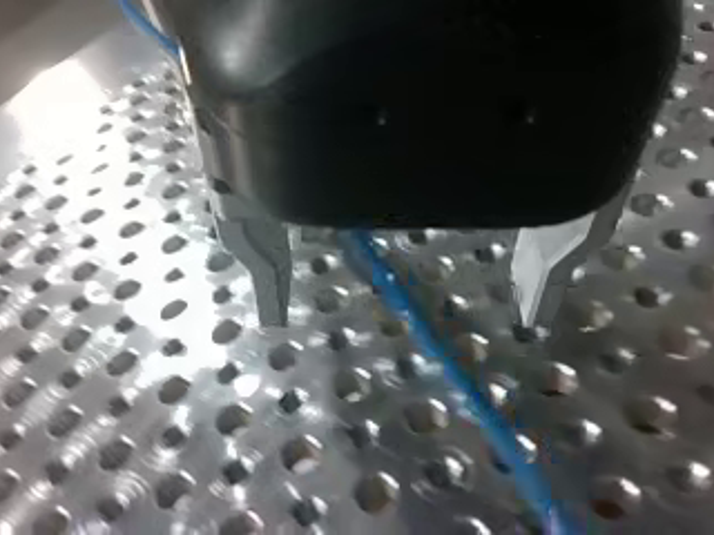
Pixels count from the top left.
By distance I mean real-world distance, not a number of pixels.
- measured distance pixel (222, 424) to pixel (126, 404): 28 mm
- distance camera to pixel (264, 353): 169 mm
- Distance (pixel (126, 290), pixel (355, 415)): 86 mm
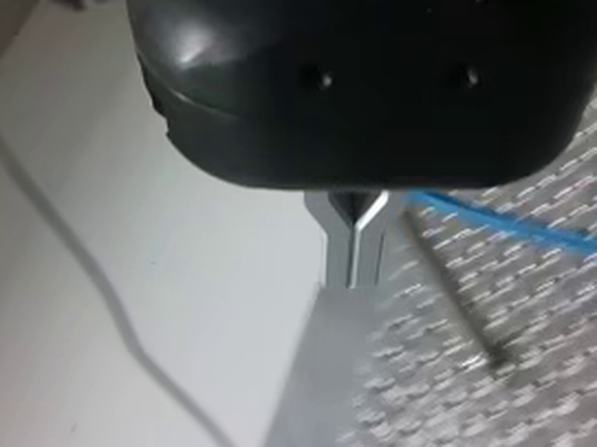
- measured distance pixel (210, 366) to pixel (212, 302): 148 mm
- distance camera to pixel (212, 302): 1383 mm
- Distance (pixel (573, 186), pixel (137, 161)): 1546 mm
